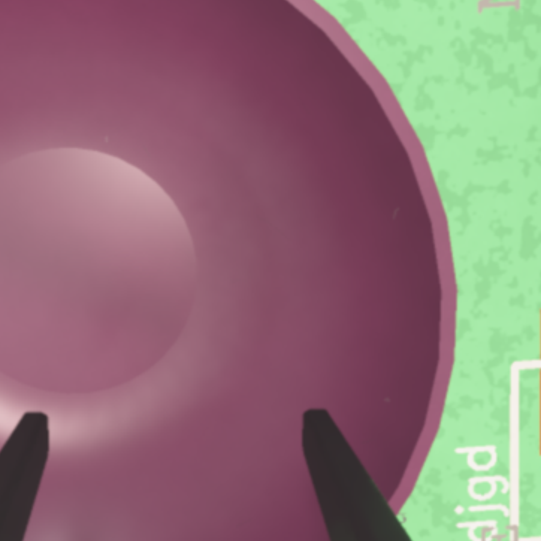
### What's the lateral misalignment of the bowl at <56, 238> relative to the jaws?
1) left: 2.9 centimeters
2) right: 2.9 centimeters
1)

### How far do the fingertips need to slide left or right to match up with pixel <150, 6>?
Left: 0.5 centimeters

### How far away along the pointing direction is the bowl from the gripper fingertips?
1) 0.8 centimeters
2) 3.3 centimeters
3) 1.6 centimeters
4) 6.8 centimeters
2)

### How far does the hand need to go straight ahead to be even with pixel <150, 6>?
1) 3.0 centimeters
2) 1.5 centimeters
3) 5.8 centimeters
2)

